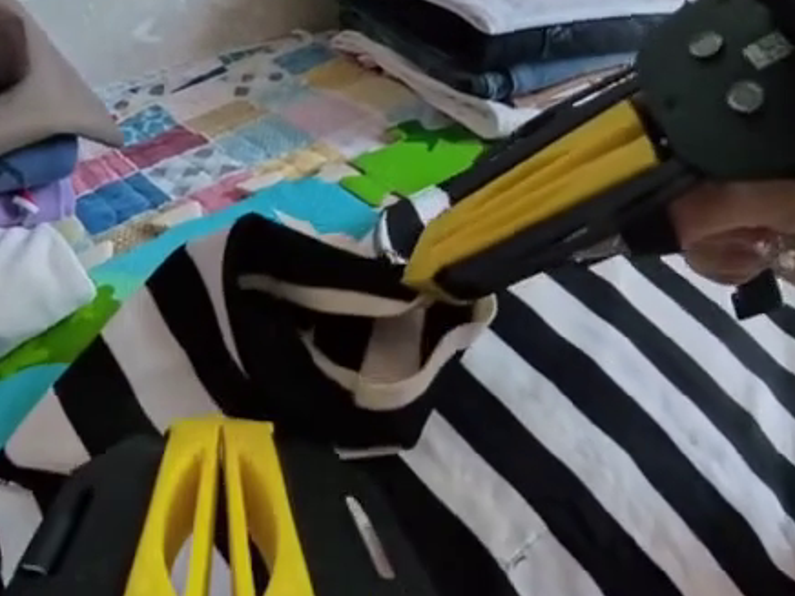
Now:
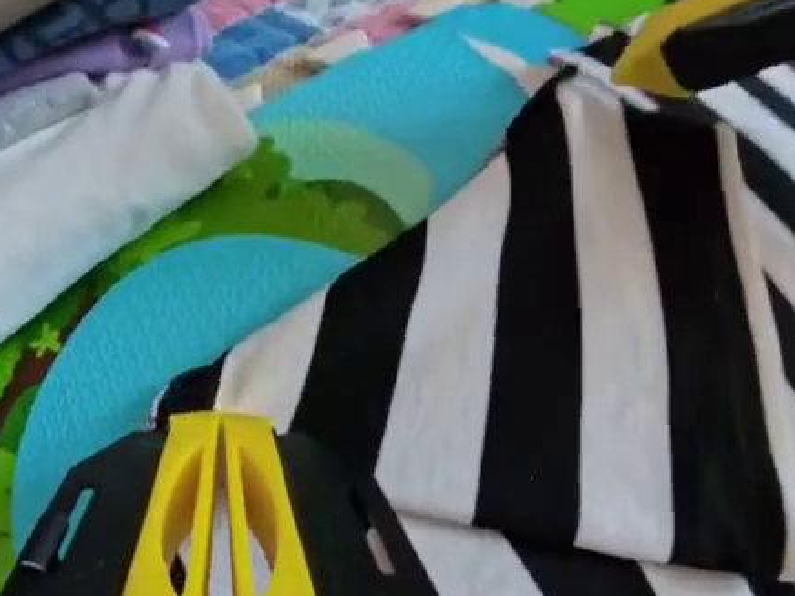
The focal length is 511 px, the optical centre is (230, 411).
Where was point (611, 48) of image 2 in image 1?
[394, 215]
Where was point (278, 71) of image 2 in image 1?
[128, 232]
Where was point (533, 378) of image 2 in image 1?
hidden
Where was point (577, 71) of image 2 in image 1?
[362, 237]
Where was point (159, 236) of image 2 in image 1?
[16, 358]
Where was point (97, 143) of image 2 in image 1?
out of view
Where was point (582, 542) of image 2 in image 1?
hidden
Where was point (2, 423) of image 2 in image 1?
out of view
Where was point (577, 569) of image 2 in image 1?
out of view
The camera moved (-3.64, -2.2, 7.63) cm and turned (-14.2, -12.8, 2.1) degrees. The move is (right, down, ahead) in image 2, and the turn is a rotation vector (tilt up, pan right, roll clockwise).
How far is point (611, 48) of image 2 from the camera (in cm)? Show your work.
In image 1: (394, 215)
Lens distortion: too large to triangulate
Depth by eye ~ 20.4 cm
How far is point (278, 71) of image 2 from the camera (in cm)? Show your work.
In image 1: (128, 232)
Lens distortion: too large to triangulate
Depth by eye ~ 30.1 cm
